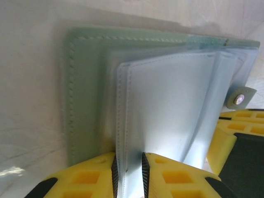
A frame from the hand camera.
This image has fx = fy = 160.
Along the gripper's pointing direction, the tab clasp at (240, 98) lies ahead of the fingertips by 5.5 centimetres.
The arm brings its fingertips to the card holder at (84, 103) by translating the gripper 2.0 centimetres left, 4.1 centimetres up and 0.7 centimetres back.
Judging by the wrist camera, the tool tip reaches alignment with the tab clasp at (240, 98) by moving up.
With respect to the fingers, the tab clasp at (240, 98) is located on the right.
